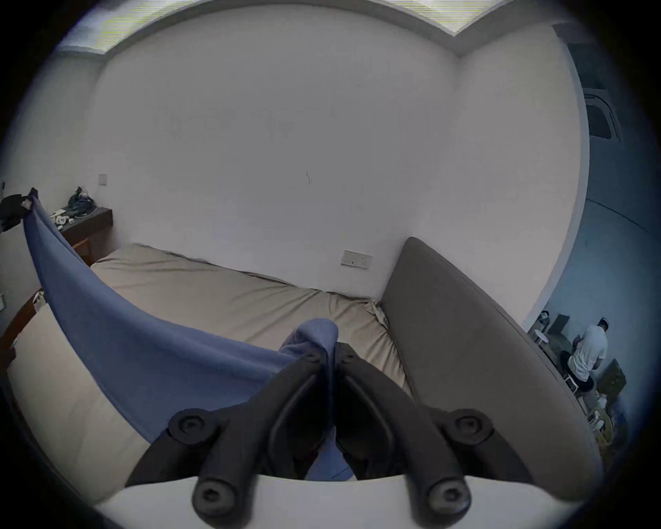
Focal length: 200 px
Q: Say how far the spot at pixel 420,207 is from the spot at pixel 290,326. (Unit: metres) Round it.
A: Looks like 0.97 m.
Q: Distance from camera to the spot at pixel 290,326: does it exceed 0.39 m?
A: Yes.
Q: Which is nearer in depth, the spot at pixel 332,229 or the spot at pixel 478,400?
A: The spot at pixel 478,400 is in front.
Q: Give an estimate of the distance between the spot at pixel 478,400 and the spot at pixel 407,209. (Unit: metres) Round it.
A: ~0.98 m
